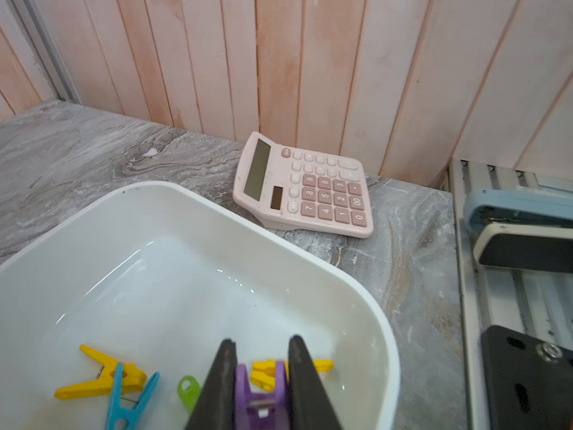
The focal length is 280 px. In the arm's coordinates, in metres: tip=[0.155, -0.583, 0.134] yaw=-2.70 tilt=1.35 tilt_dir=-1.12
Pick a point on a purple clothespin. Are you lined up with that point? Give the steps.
Purple clothespin: pixel (262, 399)
Spot straight below the gripper: below the picture
Error right in the picture ≈ -0.001 m
Error up in the picture ≈ -0.014 m (measured parallel to the ground, though from here the point appears above the landing spot)
Picture right, in the arm's axes = (cos(yaw), sin(yaw)) = (cos(-2.70), sin(-2.70)) = (-0.904, -0.427)
Picture up, in the arm's axes = (-sin(yaw), cos(yaw)) = (0.427, -0.904)
Move = error right · picture right + error up · picture up = -0.001 · (-0.904, -0.427) + (-0.014) · (0.427, -0.904) = (-0.005, 0.013) m
New position = tip + move = (0.155, -0.583) + (-0.005, 0.013) = (0.150, -0.570) m
Length of the move = √((-0.005)² + 0.013²) = 0.014 m
Lined up (within 0.02 m)? 0.014 < 0.02, so yes
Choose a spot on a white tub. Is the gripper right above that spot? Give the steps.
White tub: pixel (262, 233)
Spot straight below the gripper: below the picture
Error right in the picture ≈ -0.005 m
Error up in the picture ≈ 0.100 m
Picture right, in the arm's axes = (cos(yaw), sin(yaw)) = (cos(-2.70), sin(-2.70)) = (-0.904, -0.427)
Picture up, in the arm's axes = (-sin(yaw), cos(yaw)) = (0.427, -0.904)
Move = error right · picture right + error up · picture up = -0.005 · (-0.904, -0.427) + 0.100 · (0.427, -0.904) = (0.047, -0.088) m
New position = tip + move = (0.155, -0.583) + (0.047, -0.088) = (0.202, -0.671) m
Length of the move = √(0.047² + (-0.088)²) = 0.100 m
Lined up (within 0.02 m)? 0.100 ≥ 0.02, so no
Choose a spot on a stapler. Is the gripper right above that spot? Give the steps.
Stapler: pixel (567, 238)
Spot straight below the gripper: below the picture
Error right in the picture ≈ 0.240 m
Error up in the picture ≈ 0.111 m
Picture right, in the arm's axes = (cos(yaw), sin(yaw)) = (cos(-2.70), sin(-2.70)) = (-0.904, -0.427)
Picture up, in the arm's axes = (-sin(yaw), cos(yaw)) = (0.427, -0.904)
Move = error right · picture right + error up · picture up = 0.240 · (-0.904, -0.427) + 0.111 · (0.427, -0.904) = (-0.170, -0.203) m
New position = tip + move = (0.155, -0.583) + (-0.170, -0.203) = (-0.015, -0.786) m
Length of the move = √((-0.170)² + (-0.203)²) = 0.265 m
Lined up (within 0.02 m)? 0.265 ≥ 0.02, so no
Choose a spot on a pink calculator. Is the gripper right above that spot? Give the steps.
Pink calculator: pixel (305, 189)
Spot straight below the gripper: below the picture
Error right in the picture ≈ 0.038 m
Error up in the picture ≈ 0.195 m
Picture right, in the arm's axes = (cos(yaw), sin(yaw)) = (cos(-2.70), sin(-2.70)) = (-0.904, -0.427)
Picture up, in the arm's axes = (-sin(yaw), cos(yaw)) = (0.427, -0.904)
Move = error right · picture right + error up · picture up = 0.038 · (-0.904, -0.427) + 0.195 · (0.427, -0.904) = (0.049, -0.193) m
New position = tip + move = (0.155, -0.583) + (0.049, -0.193) = (0.204, -0.776) m
Length of the move = √(0.049² + (-0.193)²) = 0.199 m
Lined up (within 0.02 m)? 0.199 ≥ 0.02, so no
